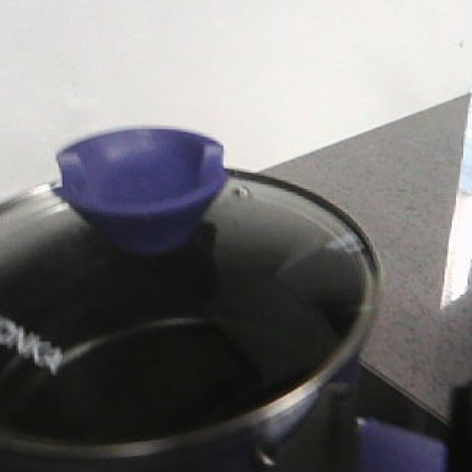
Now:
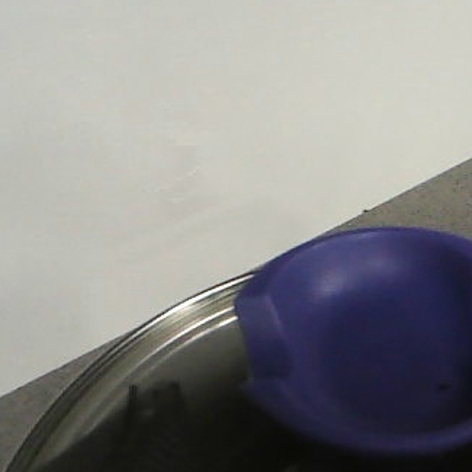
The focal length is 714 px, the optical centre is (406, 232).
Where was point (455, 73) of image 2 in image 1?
[319, 69]
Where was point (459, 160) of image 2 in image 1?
[326, 143]
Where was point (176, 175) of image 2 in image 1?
[69, 131]
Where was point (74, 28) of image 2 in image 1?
out of view
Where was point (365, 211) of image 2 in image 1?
hidden
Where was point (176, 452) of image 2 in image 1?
on the gripper
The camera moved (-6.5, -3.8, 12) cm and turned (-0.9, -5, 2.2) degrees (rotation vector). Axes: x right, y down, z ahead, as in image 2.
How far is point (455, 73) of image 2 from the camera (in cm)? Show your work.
Same point in image 1: (319, 69)
Lens distortion: small
With the camera's turn undone = (319, 69) rotated by (0.9, 5, -2.2) degrees = (375, 61)
Disparity in x = 375 - 455 = -80 px
Pixels from centre = 375 - 406 = -31 px
Depth = (focal length × move right - pixels from centre × move ahead) / disparity = (714 × (-6.5) - (-31) × 12) / (-80) = (-4641 - (-372)) / (-80) = -4269 / (-80) = 53.4 cm
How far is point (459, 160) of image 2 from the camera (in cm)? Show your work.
Same point in image 1: (326, 143)
Lens distortion: small
With the camera's turn undone = (326, 143) rotated by (0.9, 5, -2.2) degrees = (385, 134)
Disparity in x = 385 - 459 = -74 px
Pixels from centre = 385 - 406 = -21 px
Depth = (focal length × move right - pixels from centre × move ahead) / disparity = (714 × (-6.5) - (-21) × 12) / (-74) = (-4641 - (-252)) / (-74) = -4389 / (-74) = 59.3 cm
